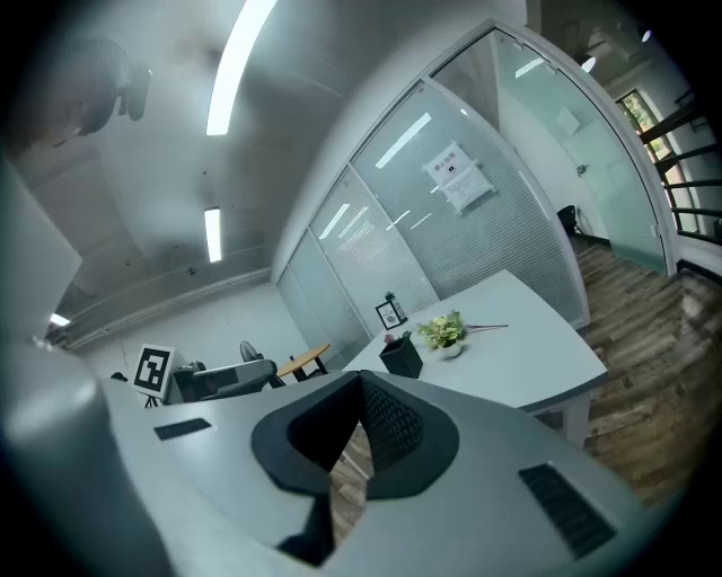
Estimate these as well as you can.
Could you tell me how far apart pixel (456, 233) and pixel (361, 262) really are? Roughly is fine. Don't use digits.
One hundred six centimetres
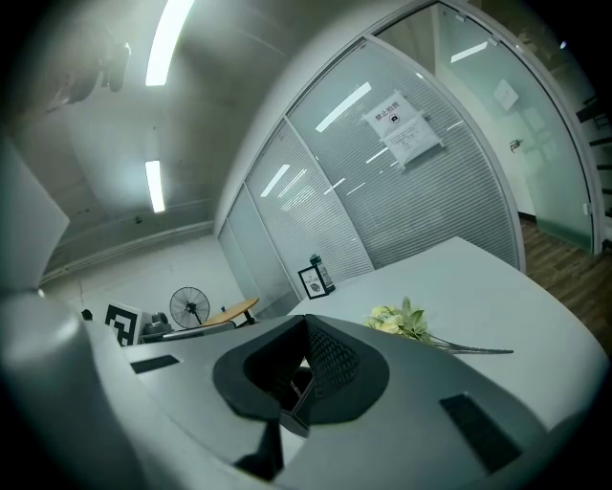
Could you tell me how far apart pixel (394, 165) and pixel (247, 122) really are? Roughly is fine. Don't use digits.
Two hundred one centimetres
